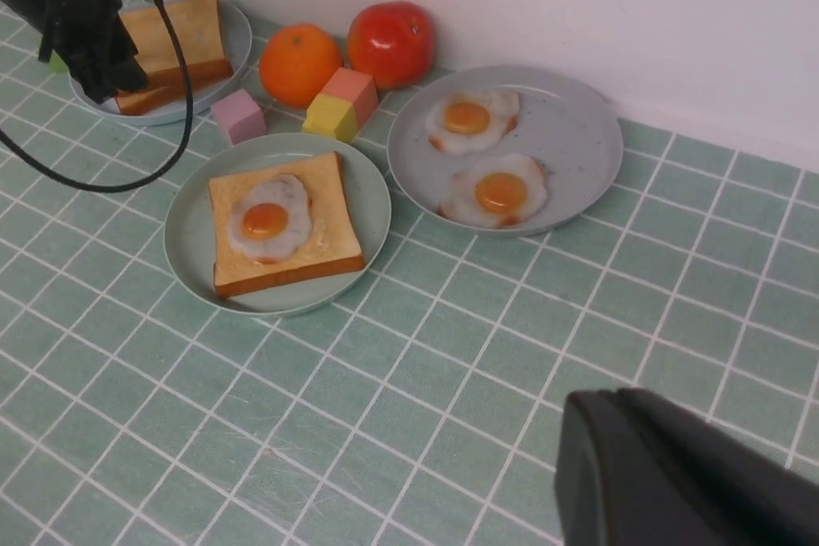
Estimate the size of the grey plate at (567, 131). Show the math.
True size ≈ 18.6 cm
Edge pixels: (388, 151), (622, 151)
Size in pixels = 622 - 388 = 234 px
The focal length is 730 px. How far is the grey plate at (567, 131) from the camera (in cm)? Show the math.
Distance = focal length × true size / size in pixels = 730 × 18.6 / 234 = 58.0 cm
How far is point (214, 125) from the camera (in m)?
0.69
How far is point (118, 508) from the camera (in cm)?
48.7
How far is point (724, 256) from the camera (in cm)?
52.6
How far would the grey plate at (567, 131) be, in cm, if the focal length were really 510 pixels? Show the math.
Distance = focal length × true size / size in pixels = 510 × 18.6 / 234 = 40.5 cm
